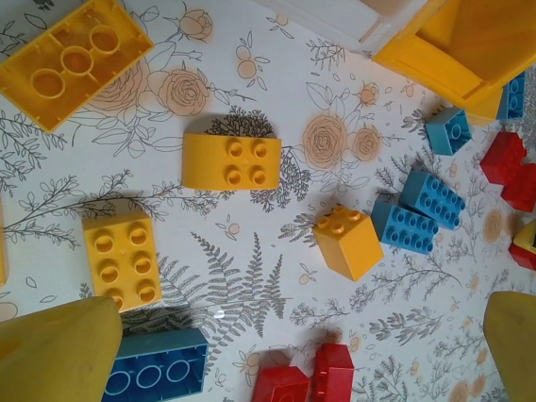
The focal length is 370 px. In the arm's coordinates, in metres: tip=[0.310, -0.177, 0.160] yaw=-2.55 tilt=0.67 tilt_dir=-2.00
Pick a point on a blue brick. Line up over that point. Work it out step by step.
Blue brick: pixel (425, 194)
Going straight down, the gripper lands at: (159, 212)
Gap right in the picture ~ 0.210 m
Gap up in the picture ~ -0.009 m (measured parallel to the ground, though from here the point appears above the landing spot)
Picture right, in the arm's axes = (cos(yaw), sin(yaw)) = (cos(-2.55), sin(-2.55)) = (-0.830, -0.558)
Picture up, in the arm's axes = (-sin(yaw), cos(yaw)) = (0.558, -0.830)
Move = gap right * picture right + gap up * picture up = 0.210 * (-0.830, -0.558) + (-0.009) * (0.558, -0.830) = (-0.179, -0.110) m
Goal = tip + move = (0.310, -0.177) + (-0.179, -0.110) = (0.131, -0.287) m
Distance to move = sqrt((-0.179)**2 + (-0.110)**2) = 0.210 m
Already lined up (within 0.02 m)? 0.210 >= 0.02, so no
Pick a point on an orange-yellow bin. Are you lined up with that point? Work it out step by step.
Orange-yellow bin: pixel (487, 34)
Going straight down, the gripper lands at: (159, 212)
Gap right in the picture ~ 0.259 m
Gap up in the picture ~ 0.124 m
Picture right, in the arm's axes = (cos(yaw), sin(yaw)) = (cos(-2.55), sin(-2.55)) = (-0.830, -0.558)
Picture up, in the arm's axes = (-sin(yaw), cos(yaw)) = (0.558, -0.830)
Move = gap right * picture right + gap up * picture up = 0.259 * (-0.830, -0.558) + 0.124 * (0.558, -0.830) = (-0.146, -0.247) m
Goal = tip + move = (0.310, -0.177) + (-0.146, -0.247) = (0.164, -0.424) m
Distance to move = sqrt((-0.146)**2 + (-0.247)**2) = 0.287 m
Lined up (within 0.02 m)? 0.287 >= 0.02, so no
